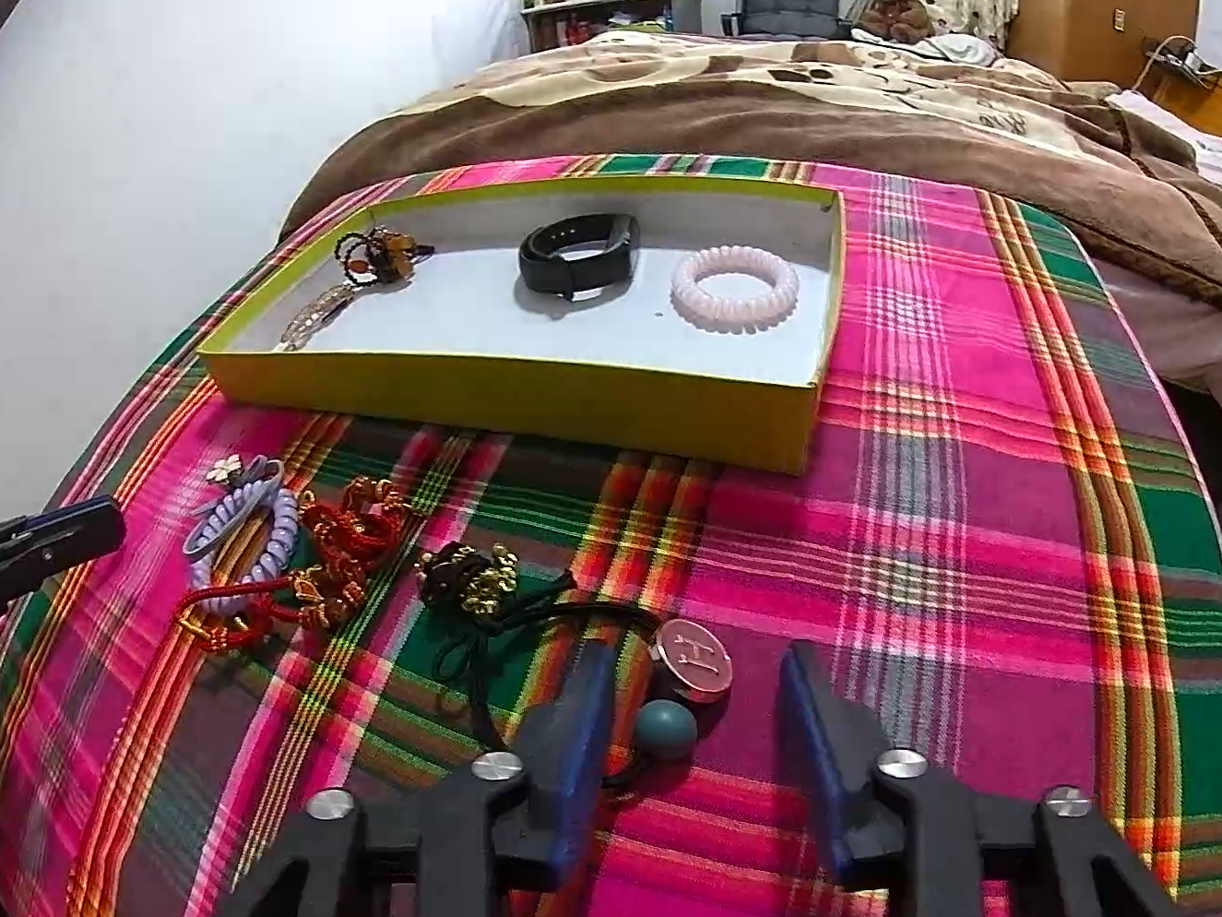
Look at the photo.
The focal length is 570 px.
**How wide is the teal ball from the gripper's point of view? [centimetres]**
It measures about 1.3 centimetres.

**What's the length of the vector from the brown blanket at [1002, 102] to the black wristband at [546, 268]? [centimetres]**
Estimated: 110.6 centimetres.

